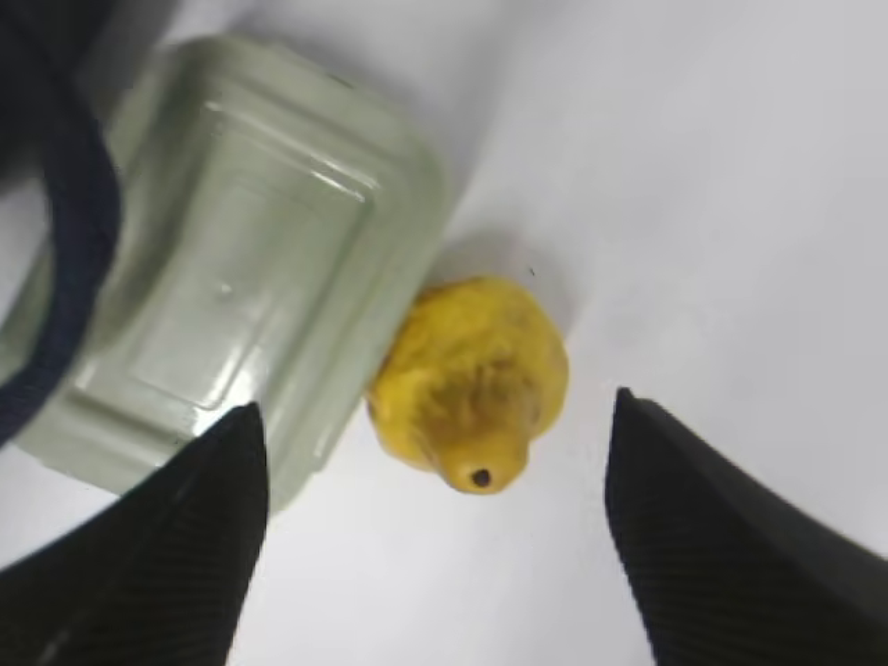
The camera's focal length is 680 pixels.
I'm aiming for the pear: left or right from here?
right
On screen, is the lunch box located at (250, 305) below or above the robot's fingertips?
above
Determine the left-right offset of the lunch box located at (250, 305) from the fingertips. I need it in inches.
left 2.2
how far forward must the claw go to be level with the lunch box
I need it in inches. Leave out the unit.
3.5
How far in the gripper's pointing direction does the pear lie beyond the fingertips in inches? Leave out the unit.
3.2
